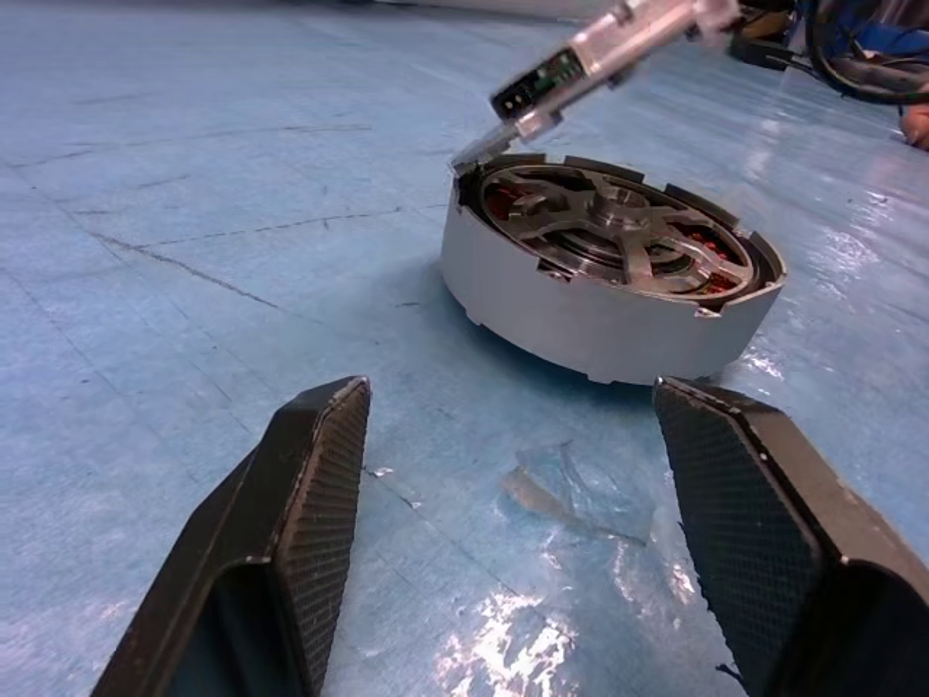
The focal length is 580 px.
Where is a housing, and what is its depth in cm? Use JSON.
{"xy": [610, 299], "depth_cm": 12.3}
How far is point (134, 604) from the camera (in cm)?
8.6
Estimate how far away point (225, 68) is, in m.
0.317
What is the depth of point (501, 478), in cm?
11.9
